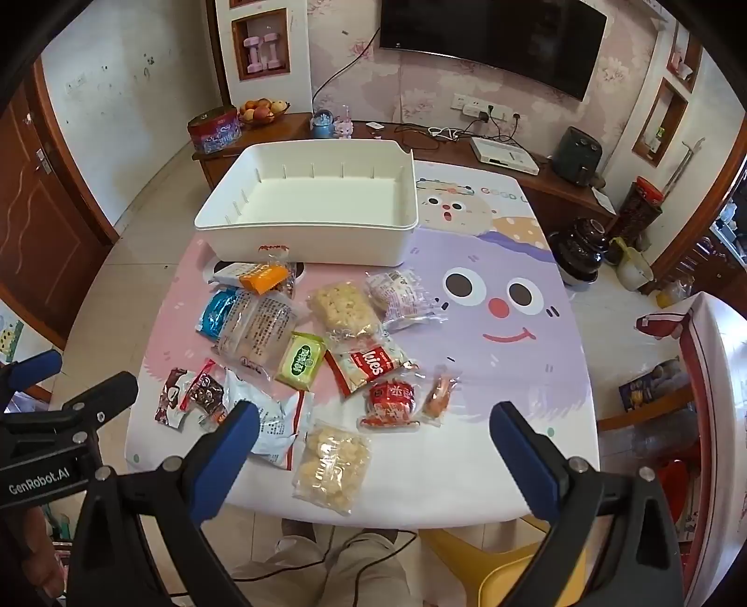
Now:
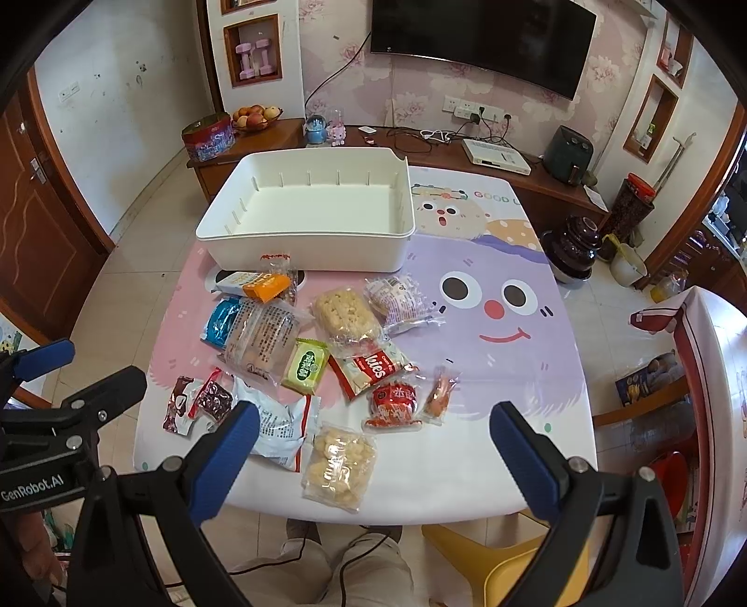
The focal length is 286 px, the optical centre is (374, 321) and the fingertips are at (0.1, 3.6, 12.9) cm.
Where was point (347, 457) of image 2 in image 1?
[340, 456]
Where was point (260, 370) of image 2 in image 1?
[253, 363]
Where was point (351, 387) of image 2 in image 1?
[347, 384]
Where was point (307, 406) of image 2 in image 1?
[300, 403]
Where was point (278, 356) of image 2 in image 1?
[272, 349]
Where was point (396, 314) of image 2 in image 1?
[396, 309]
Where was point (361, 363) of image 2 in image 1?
[358, 359]
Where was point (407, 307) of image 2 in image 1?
[408, 303]
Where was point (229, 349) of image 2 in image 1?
[223, 342]
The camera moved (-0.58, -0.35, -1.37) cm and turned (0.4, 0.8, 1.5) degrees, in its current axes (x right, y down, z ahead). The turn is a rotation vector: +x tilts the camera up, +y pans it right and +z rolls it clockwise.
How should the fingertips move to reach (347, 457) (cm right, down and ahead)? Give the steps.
Match in image 1: (340, 456)
Lens distortion: small
Without the rotation = (340, 456) rotated by (-0.4, -0.8, -1.5) degrees = (339, 460)
Shift in x = 339 − 347 = -8 px, too small to triangulate
Estimated depth ≈ 27.3 cm
Right of the camera ≈ -2.8 cm
Down from the camera ≈ 14.1 cm
From the fingertips = (right, down, depth) − fingertips = (-2.8, 14.1, 27.3) − (0.1, 3.6, 12.9) = (-2.9, 10.5, 14.4) cm
Between the fingers? no
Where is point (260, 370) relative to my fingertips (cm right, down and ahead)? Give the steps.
Match in image 1: (253, 363)
Lens distortion: small
Without the rotation = (253, 363) rotated by (-0.4, -0.8, -1.5) degrees = (249, 369)
Shift in x = 249 − 260 = -11 px
Pixels from centre = 249 − 374 = -125 px
Depth = (focal length × move right − pixels from centre × move ahead) / shift = (286 × (-0.58) − (-125) × (-1.37)) / (-11) = (-165.88 − 171.25) / (-11) = -337.13 / (-11) = 30.6 cm
Right of the camera ≈ -13.1 cm
Down from the camera ≈ 5.6 cm
From the fingertips = (right, down, depth) − fingertips = (-13.1, 5.6, 30.6) − (0.1, 3.6, 12.9) = (-13.2, 2.0, 17.7) cm
Between the fingers? no
